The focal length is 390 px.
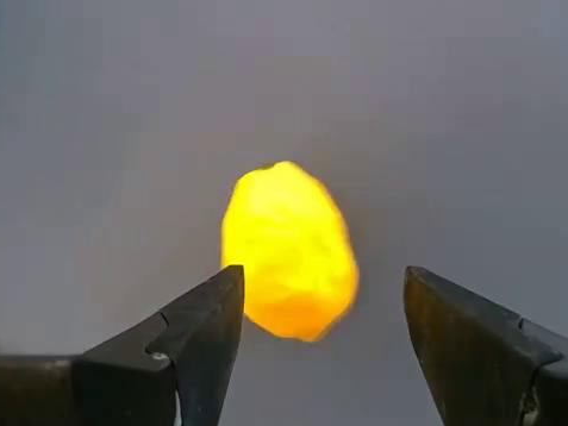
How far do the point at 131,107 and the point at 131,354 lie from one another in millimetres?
152

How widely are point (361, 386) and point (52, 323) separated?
0.570 feet

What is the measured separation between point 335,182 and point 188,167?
0.07 meters

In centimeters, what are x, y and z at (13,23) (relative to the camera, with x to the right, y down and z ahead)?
(-13.4, -9.4, 18.8)

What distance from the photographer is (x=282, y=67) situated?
0.17 m

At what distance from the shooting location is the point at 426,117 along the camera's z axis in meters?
0.16

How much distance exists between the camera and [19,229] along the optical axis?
208 millimetres

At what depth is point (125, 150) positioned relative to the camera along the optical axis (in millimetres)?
187

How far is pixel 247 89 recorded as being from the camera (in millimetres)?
170

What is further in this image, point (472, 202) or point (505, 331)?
point (472, 202)

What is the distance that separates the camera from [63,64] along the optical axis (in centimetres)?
18.6

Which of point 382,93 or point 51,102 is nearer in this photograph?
point 382,93

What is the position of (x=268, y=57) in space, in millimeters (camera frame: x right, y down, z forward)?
(-7, -67, 166)

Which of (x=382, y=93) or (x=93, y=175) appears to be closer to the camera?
(x=382, y=93)

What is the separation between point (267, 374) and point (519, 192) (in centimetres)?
14.1

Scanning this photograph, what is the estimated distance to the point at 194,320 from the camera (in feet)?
0.23

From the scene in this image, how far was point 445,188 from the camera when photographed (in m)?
0.16

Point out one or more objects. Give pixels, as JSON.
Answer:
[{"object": "yellow lemon", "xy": [292, 251]}]
